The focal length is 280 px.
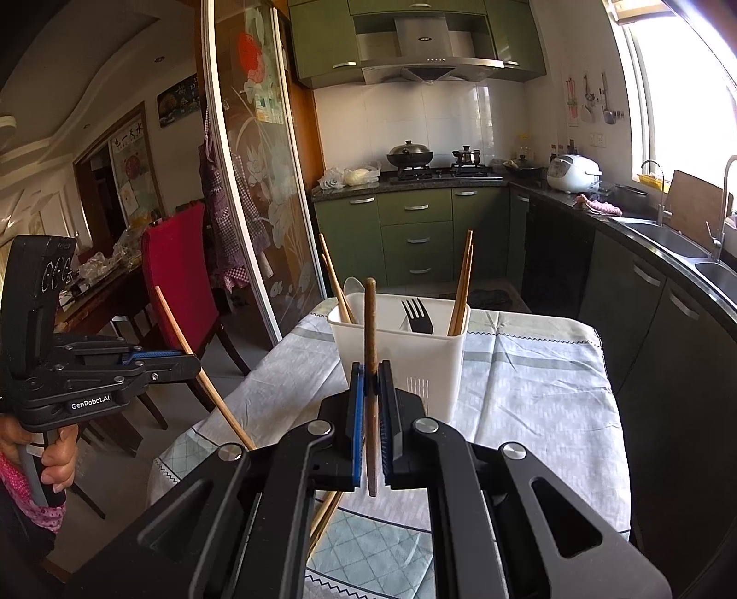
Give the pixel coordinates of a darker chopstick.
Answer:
[371, 349]

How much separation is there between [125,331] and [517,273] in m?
3.153

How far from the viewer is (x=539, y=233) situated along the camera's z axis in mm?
1289

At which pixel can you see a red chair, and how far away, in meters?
(177, 272), 0.928 meters

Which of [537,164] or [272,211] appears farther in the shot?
[537,164]

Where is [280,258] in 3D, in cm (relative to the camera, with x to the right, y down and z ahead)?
(-39.7, -21.1, 126.7)

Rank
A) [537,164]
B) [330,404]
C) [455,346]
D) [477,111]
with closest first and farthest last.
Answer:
1. [330,404]
2. [455,346]
3. [537,164]
4. [477,111]

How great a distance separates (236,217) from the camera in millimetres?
873

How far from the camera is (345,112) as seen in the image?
1861 millimetres

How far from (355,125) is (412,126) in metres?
0.448

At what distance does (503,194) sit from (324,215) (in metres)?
1.184

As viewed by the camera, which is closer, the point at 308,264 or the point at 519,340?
the point at 519,340

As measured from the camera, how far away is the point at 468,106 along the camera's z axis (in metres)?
1.750

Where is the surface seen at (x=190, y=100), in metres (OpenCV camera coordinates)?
(-1.618, -1.882, 1.723)

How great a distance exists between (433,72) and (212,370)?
98.72 inches

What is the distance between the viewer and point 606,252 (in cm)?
75.4

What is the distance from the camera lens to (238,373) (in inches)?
61.61

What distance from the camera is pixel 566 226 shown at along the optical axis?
1.002 meters

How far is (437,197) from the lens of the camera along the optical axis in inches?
65.52
